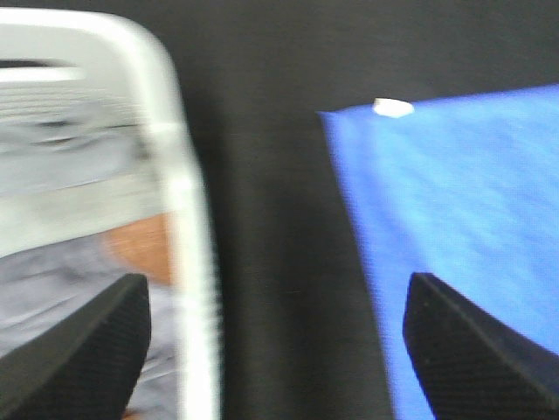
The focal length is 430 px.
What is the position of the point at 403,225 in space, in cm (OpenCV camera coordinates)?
(12.0, 3.3, 41.5)

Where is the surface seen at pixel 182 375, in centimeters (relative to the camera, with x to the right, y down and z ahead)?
(-7.9, 15.3, 36.0)

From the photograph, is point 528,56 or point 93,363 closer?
point 93,363

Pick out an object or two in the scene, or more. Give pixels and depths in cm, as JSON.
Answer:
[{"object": "tag", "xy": [393, 108], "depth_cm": 44.3}, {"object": "grey basket", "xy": [183, 201], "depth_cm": 27.4}]

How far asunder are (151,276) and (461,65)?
0.374 meters

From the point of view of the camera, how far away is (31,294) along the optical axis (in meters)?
0.345

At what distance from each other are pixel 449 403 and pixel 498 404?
0.86 inches

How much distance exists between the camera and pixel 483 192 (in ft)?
1.396

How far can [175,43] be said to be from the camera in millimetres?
455

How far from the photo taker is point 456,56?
1.511ft

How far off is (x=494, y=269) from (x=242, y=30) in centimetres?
34.7

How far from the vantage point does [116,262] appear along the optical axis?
0.356 meters

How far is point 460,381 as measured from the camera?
0.298 ft

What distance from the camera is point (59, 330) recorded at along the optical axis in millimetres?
87

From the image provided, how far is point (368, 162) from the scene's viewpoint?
0.429 metres

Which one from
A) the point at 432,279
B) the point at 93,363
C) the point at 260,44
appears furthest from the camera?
the point at 260,44

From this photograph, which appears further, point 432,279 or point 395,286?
point 395,286

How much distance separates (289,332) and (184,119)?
0.752 feet
